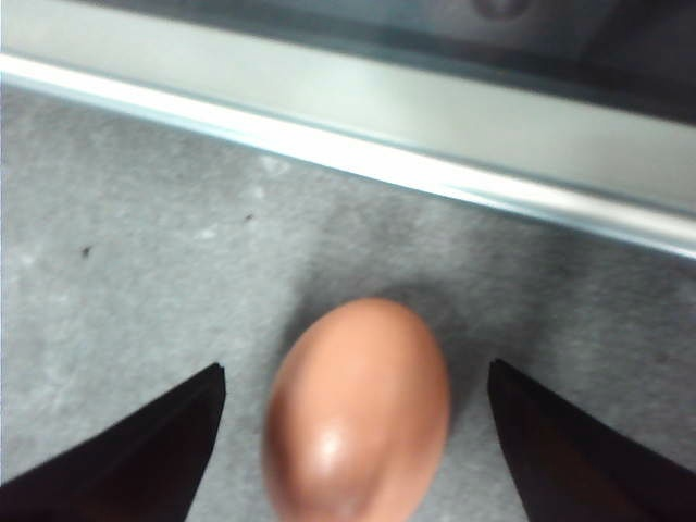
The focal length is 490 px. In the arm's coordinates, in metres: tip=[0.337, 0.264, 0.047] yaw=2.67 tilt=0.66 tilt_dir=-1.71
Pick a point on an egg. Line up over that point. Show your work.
Egg: pixel (359, 412)
Where the gripper would land: (360, 377)
Offset right in the picture ≈ 0.004 m
Offset up in the picture ≈ -0.007 m
Picture right, in the arm's axes = (cos(yaw), sin(yaw)) = (cos(2.67), sin(2.67)) = (-0.891, 0.454)
Picture up, in the arm's axes = (-sin(yaw), cos(yaw)) = (-0.454, -0.891)
Move = offset right × picture right + offset up × picture up = 0.004 × (-0.891, 0.454) + (-0.007) × (-0.454, -0.891) = (0.000, 0.008) m
New position = tip + move = (0.337, 0.264) + (0.000, 0.008) = (0.337, 0.272) m
Length of the move = √(0.000² + 0.008²) = 0.008 m
Lined up before the move (within 0.02 m)? 0.008 < 0.02, so yes
